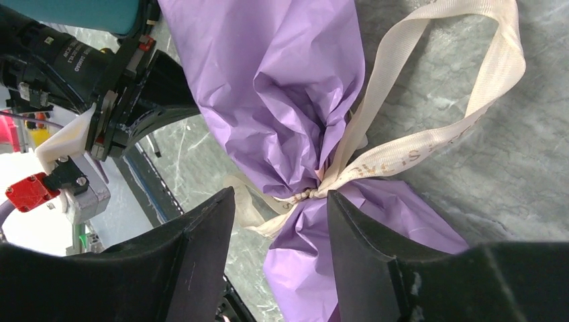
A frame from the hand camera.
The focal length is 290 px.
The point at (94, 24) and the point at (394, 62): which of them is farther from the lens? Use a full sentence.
From the camera's viewpoint, the farther of the point at (94, 24) and the point at (394, 62) is the point at (94, 24).
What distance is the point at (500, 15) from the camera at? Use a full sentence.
The distance between the camera and the point at (500, 15) comes out to 15 cm.
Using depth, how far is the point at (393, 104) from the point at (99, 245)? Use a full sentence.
Between the point at (393, 104) and the point at (99, 245), the distance is 95 cm.
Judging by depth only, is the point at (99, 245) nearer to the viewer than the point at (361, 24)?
No.
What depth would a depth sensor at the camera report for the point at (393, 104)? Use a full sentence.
Looking through the camera, the point at (393, 104) is about 21 cm away.
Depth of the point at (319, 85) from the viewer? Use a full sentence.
In camera coordinates, the point at (319, 85) has a depth of 18 cm.
